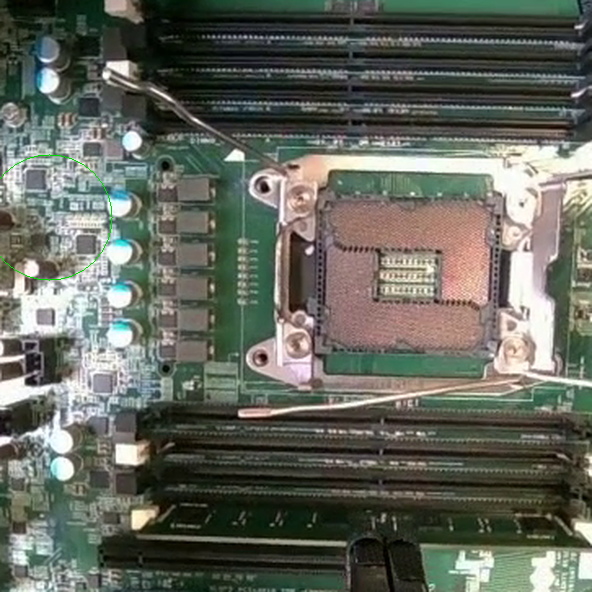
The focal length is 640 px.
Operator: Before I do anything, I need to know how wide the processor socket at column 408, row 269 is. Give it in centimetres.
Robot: 5.6cm
